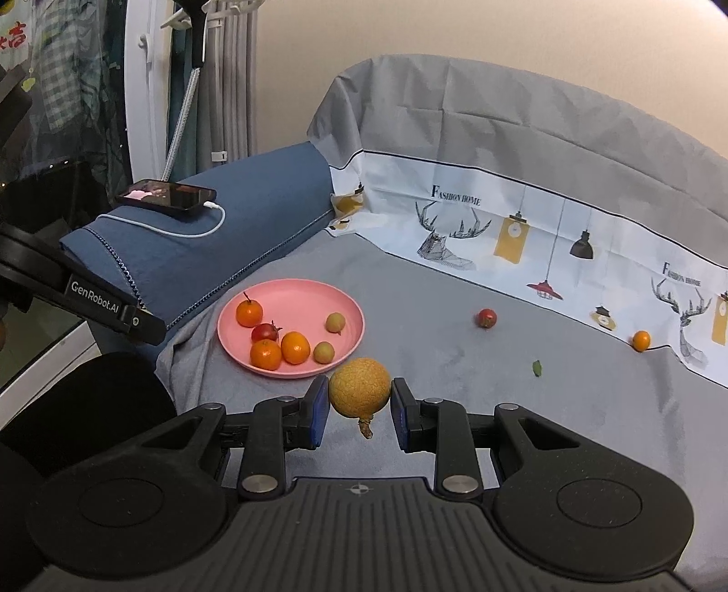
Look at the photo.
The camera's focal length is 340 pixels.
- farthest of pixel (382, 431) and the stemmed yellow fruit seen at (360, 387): pixel (382, 431)
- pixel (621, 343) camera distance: 49.4 centimetres
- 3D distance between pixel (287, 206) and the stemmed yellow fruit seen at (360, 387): 53.1 centimetres
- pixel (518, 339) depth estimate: 49.4 centimetres
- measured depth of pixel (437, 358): 45.5 centimetres
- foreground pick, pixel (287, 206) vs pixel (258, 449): pixel (258, 449)
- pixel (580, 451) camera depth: 6.0 centimetres
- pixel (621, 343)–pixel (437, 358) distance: 38.0 centimetres
